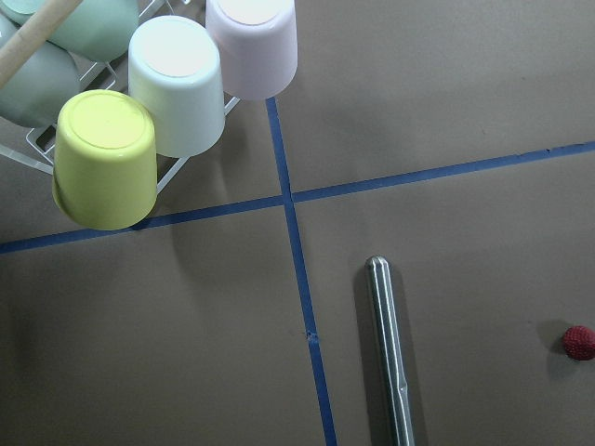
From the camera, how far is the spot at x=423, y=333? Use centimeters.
41 centimeters
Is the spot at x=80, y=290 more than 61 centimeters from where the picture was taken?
No
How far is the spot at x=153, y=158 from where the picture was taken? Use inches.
12 inches
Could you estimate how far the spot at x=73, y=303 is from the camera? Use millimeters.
409 millimeters
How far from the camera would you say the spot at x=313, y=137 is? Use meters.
0.43 meters
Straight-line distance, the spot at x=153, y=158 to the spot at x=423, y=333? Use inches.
11 inches
